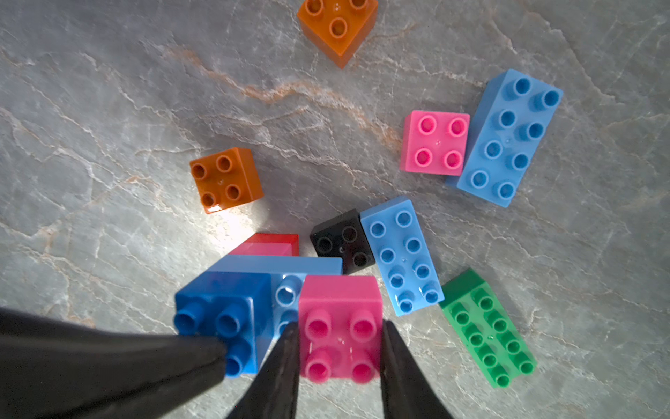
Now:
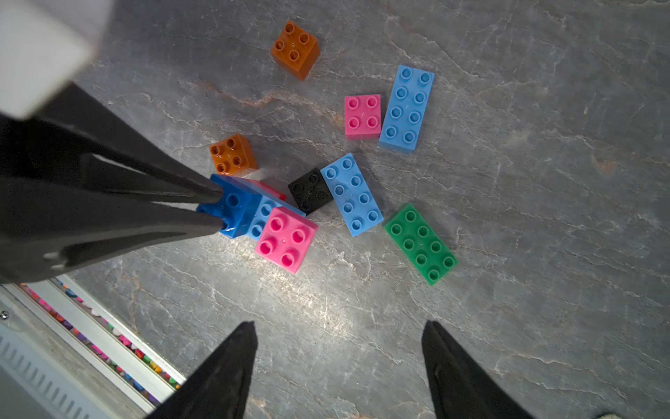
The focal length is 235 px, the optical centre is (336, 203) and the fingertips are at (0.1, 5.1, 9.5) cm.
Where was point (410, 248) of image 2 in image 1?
[478, 344]
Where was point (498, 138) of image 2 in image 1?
[619, 196]
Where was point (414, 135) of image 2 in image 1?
[513, 188]
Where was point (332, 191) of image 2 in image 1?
[377, 254]
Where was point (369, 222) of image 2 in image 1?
[424, 302]
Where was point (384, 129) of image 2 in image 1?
[469, 173]
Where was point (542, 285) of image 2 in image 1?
[625, 387]
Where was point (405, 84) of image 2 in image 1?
[516, 104]
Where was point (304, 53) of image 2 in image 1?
[355, 25]
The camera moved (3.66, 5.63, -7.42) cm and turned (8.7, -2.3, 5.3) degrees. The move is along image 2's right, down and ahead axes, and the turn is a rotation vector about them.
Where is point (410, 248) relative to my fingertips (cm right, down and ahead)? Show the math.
In image 1: (478, 344)
Lens distortion: small
With the camera's turn undone = (478, 344) rotated by (-8.7, 2.3, -5.3) degrees = (524, 386)
Parallax in y = 386 - 248 = 138 px
Pixels from centre = 386 - 203 = 183 px
Depth = (focal length × move down - pixels from centre × move ahead) / parallax = (235 × 5.63 - 183 × (-7.42)) / 138 = (1323.05 - (-1357.86)) / 138 = 2680.91 / 138 = 19.4 cm
Right of the camera ≈ 6.1 cm
Down from the camera ≈ 3.4 cm
From the fingertips = (right, down, depth) - fingertips = (6.1, 3.4, 19.4) - (0.1, 5.1, 9.5) = (6.0, -1.7, 9.9) cm
If I closed now, would that point be between the fingertips? no
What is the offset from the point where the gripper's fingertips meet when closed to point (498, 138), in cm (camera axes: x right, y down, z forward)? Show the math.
In image 1: (619, 196)
Lens distortion: small
With the camera's turn undone = (619, 196) rotated by (-8.7, 2.3, -5.3) degrees = (642, 204)
Parallax in x = 642 - 498 = 144 px
Pixels from centre = 642 - 336 = 306 px
Depth = (focal length × move right - pixels from centre × move ahead) / parallax = (235 × 3.66 - 306 × (-7.42)) / 144 = (860.1 - (-2270.52)) / 144 = 3130.62 / 144 = 21.7 cm
Right of the camera ≈ 14.9 cm
Down from the camera ≈ -5.6 cm
From the fingertips = (right, down, depth) - fingertips = (14.9, -5.6, 21.7) - (0.1, 5.1, 9.5) = (14.8, -10.7, 12.2) cm
If I closed now, would that point be between the fingertips? no
